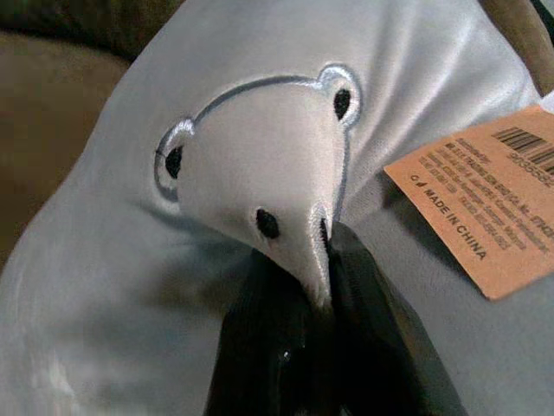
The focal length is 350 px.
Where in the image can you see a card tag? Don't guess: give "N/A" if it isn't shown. [484, 209]
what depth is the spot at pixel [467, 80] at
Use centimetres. Approximately 11.5 cm.
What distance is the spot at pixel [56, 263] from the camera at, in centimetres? Approximately 12.9 cm.
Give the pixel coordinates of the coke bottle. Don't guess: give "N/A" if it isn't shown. N/A
